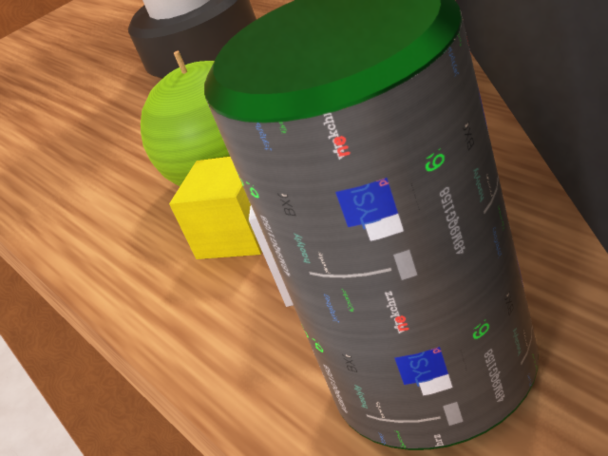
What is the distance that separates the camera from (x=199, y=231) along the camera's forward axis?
36.9 centimetres

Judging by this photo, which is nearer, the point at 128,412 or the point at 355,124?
the point at 355,124

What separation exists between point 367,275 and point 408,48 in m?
0.057

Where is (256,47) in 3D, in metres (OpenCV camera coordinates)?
(-0.012, -0.045, 0.222)

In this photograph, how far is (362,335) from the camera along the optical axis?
0.232 m

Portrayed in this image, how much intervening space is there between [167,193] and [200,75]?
7.0 centimetres

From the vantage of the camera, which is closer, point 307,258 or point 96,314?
point 307,258

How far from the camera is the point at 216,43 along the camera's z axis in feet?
1.752

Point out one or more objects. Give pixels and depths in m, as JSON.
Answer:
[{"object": "can", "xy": [382, 211], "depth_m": 0.207}]

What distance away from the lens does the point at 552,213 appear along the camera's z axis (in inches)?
13.00

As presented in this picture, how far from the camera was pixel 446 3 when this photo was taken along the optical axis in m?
0.210

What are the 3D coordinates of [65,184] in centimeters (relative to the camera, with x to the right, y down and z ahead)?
(-13.0, -2.3, 48.0)

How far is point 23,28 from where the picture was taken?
75.0 cm

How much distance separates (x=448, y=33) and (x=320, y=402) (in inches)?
5.40

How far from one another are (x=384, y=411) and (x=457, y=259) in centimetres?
5.5

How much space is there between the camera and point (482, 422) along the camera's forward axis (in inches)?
9.88

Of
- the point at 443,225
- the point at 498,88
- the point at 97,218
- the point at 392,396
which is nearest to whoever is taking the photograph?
the point at 443,225

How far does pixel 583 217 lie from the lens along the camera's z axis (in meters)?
0.321
